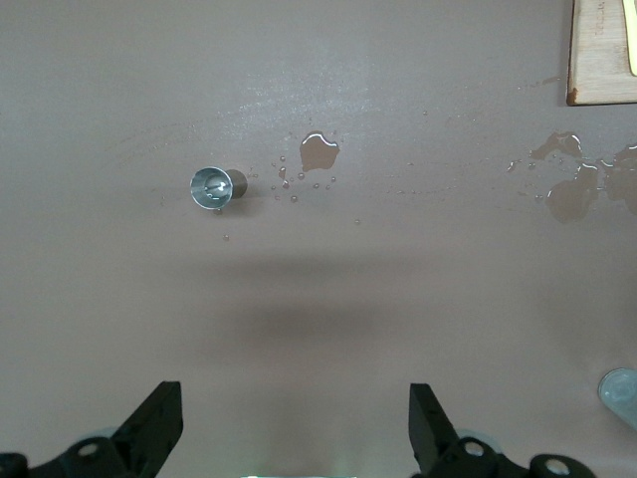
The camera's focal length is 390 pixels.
what depth is the small puddle near (319, 151) at
Round it. -> about 54cm
How far should the jaws open to grab the small puddle near (319, 151)? Round it. -> about 5cm
